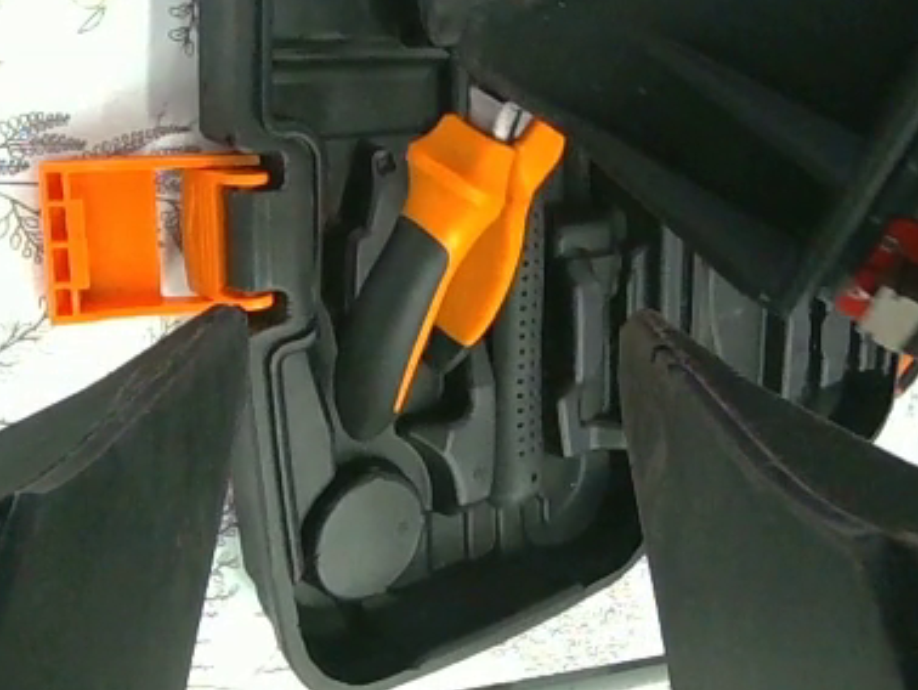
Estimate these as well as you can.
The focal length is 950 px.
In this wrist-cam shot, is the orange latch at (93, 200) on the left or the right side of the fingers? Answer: Left.
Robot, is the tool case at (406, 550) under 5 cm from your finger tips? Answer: No.
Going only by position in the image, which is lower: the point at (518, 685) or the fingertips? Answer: The point at (518, 685).
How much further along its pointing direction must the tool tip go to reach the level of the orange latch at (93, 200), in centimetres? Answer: Approx. 5.4 cm.
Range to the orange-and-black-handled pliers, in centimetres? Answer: Approx. 20.9 cm.
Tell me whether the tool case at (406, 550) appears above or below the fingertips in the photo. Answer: Below.
